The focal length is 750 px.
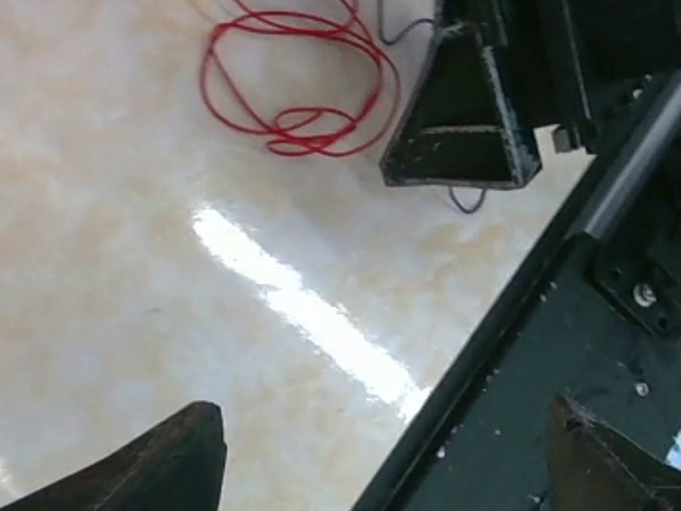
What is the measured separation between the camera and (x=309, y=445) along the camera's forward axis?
0.335 meters

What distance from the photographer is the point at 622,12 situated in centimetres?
25.2

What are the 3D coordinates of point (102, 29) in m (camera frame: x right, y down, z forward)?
(-0.104, -0.099, 0.341)

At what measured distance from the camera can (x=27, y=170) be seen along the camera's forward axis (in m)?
0.318

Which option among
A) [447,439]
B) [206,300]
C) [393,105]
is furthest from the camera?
[393,105]

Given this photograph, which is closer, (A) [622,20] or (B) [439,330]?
(A) [622,20]

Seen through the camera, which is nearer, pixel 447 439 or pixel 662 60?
pixel 662 60

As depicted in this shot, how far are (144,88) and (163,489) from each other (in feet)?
0.870

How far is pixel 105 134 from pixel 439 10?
153mm

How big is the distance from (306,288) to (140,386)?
0.284 ft

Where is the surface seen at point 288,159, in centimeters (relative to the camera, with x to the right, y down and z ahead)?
(-2.4, -4.5, 36.0)

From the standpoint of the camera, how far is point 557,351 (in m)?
0.388

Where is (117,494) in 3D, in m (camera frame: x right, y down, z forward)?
(-0.029, 0.031, 0.095)

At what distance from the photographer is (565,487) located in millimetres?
126

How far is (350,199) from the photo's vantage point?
0.367 m

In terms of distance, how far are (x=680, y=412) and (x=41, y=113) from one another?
35.8 centimetres

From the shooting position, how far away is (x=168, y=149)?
1.119 feet

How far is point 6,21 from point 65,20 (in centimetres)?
2.4

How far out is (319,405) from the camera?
0.340 metres

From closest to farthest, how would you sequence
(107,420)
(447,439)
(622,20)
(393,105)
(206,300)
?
(622,20) < (107,420) < (206,300) < (447,439) < (393,105)

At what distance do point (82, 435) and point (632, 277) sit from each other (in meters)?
0.292

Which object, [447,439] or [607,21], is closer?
[607,21]

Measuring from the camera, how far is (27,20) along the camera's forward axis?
0.331 metres
